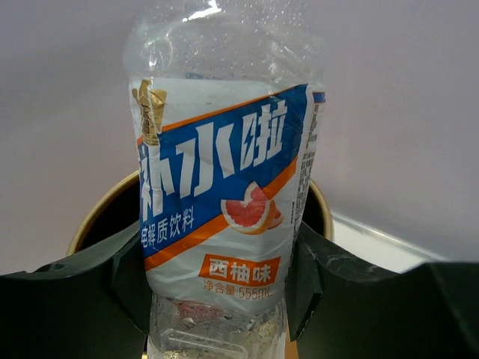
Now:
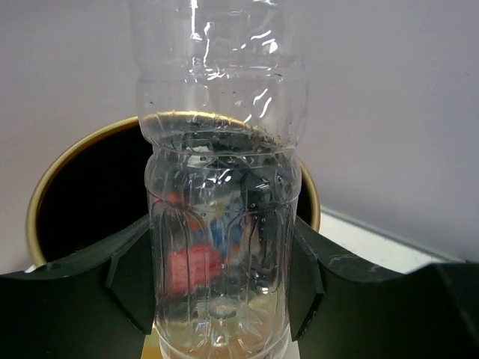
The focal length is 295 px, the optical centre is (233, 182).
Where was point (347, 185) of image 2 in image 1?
[440, 212]
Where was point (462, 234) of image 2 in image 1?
out of view
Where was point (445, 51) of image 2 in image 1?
out of view
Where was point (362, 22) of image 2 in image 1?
[434, 21]
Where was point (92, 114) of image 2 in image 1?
hidden
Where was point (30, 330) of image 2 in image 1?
on the gripper
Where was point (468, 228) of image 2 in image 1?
out of view
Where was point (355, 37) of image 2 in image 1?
[427, 41]
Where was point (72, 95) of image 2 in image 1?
hidden
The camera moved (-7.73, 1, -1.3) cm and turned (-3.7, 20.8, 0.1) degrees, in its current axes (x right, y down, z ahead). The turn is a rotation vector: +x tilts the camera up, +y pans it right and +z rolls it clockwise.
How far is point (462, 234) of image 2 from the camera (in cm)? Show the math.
In image 1: out of view, so can't triangulate
Estimated depth ≈ 53.4 cm
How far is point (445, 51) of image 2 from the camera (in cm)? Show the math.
In image 1: out of view, so can't triangulate
Estimated depth ≈ 38.6 cm
